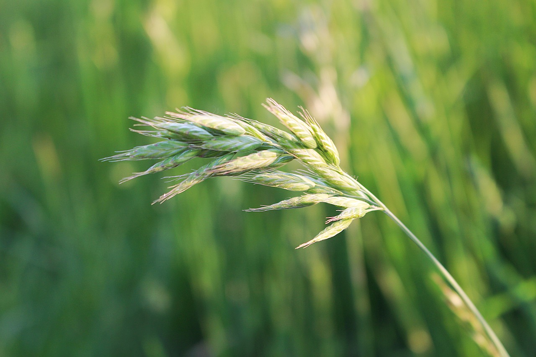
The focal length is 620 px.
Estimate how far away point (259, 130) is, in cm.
14.7
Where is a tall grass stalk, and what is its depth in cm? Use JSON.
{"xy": [263, 163], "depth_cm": 13.9}
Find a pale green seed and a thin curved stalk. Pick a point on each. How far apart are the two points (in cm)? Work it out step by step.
Pale green seed: at (150, 152), depth ≈ 14.0 cm
Thin curved stalk: at (451, 283), depth ≈ 14.4 cm
Difference in the image plane ≈ 7.6 cm
Depth difference = 14.4 − 14.0 = 0.4 cm
Straight-line distance = √(difference in the image plane² + depth difference²) = √(7.6² + 0.4²) = 7.6 cm
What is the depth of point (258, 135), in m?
0.14
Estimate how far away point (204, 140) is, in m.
0.14
